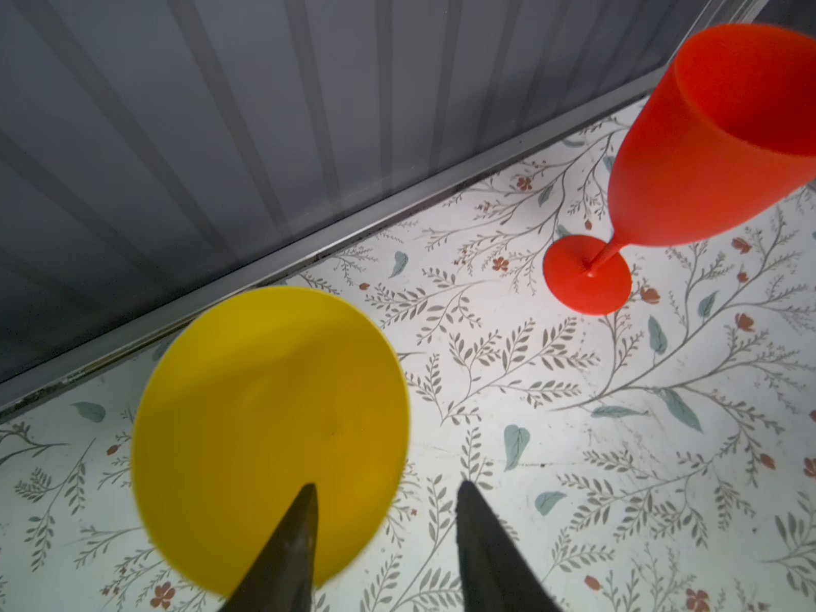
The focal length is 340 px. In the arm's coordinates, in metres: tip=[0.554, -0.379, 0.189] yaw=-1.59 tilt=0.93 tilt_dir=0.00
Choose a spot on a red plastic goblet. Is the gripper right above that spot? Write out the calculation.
Red plastic goblet: at (758, 111)
Going straight down, the gripper lands at: (385, 503)
Gap right in the image ≈ 0.202 m
Gap up in the image ≈ 0.171 m
Image right, in the arm's axes = (cos(yaw), sin(yaw)) = (cos(-1.59), sin(-1.59)) = (-0.019, -1.000)
Image up, in the arm's axes = (-sin(yaw), cos(yaw)) = (1.000, -0.019)
Move = gap right × image right + gap up × image up = 0.202 × (-0.019, -1.000) + 0.171 × (1.000, -0.019) = (0.167, -0.205) m
Target = tip + move = (0.554, -0.379) + (0.167, -0.205) = (0.721, -0.584) m
Length of the move = √(0.167² + (-0.205)²) = 0.264 m
Lined up (within 0.02 m)? 0.264 ≥ 0.02, so no
